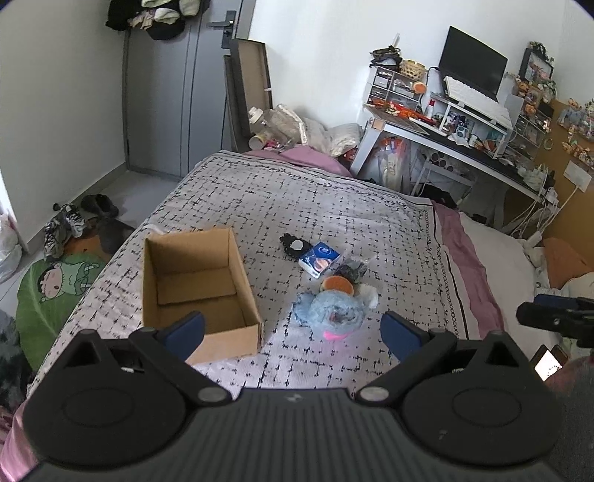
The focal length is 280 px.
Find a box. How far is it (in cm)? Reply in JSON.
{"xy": [320, 256], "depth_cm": 54.7}
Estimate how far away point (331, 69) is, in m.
1.088
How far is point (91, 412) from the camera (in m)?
0.042
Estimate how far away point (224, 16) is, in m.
0.966
